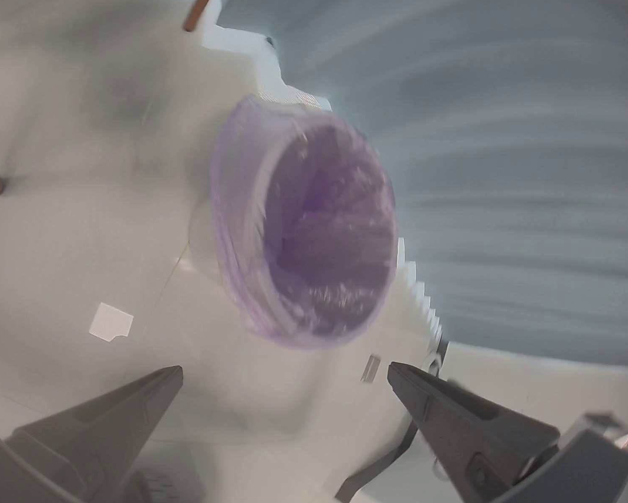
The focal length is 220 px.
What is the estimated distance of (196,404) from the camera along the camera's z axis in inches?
13.13

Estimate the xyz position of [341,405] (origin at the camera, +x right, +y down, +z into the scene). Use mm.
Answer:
(114, 553, 691)

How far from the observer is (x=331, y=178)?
0.932 feet

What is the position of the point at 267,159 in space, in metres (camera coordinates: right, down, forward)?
(-0.031, -0.065, 0.144)

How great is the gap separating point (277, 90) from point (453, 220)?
23.79 inches

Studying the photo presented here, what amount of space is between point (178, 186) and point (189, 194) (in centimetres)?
2.3

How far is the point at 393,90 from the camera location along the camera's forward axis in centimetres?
39.9

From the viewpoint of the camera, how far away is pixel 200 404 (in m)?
0.340

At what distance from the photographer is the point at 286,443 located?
0.506 metres

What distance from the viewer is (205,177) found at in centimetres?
33.6

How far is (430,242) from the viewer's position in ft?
2.517

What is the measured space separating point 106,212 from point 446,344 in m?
2.470

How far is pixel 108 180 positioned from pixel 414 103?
570 mm

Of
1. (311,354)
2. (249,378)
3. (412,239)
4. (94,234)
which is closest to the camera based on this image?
(94,234)

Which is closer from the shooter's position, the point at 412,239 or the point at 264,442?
the point at 264,442

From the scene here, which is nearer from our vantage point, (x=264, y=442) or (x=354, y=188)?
(x=354, y=188)

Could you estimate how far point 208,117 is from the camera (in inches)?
12.92

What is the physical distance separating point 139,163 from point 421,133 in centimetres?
54.6

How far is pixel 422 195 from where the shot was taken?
610 millimetres

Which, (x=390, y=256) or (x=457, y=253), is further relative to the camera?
(x=457, y=253)

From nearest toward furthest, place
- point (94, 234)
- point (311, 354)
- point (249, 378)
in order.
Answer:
1. point (94, 234)
2. point (249, 378)
3. point (311, 354)

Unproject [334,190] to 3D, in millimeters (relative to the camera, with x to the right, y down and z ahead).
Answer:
(30, -85, 300)

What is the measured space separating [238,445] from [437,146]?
840 mm
